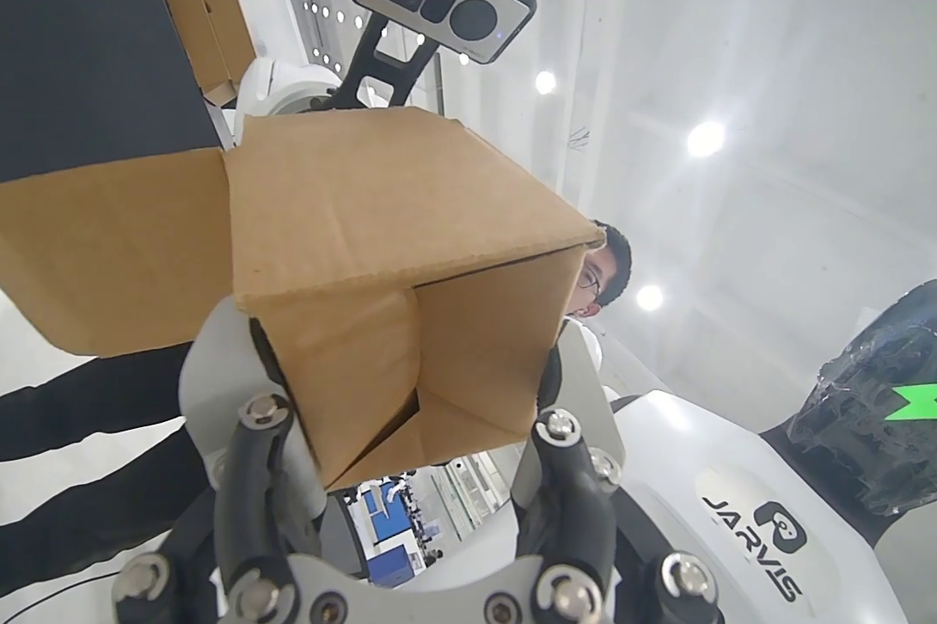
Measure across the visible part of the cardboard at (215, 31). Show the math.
Physical span ≈ 12.8 cm
Endpoints: (183, 42), (245, 21)
Span in the image = √((245 - 183)² + (42 - 21)²) = 65 px
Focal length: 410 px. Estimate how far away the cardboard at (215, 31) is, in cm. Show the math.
Distance from the camera = focal length · physical span / span in the image = 410 · 12.8 / 65 = 80.7 cm
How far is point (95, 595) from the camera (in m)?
1.239
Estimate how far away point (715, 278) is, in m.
3.682
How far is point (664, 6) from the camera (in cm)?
306.7
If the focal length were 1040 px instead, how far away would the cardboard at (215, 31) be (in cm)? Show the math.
Distance from the camera = focal length · physical span / span in the image = 1040 · 12.8 / 65 = 204.8 cm
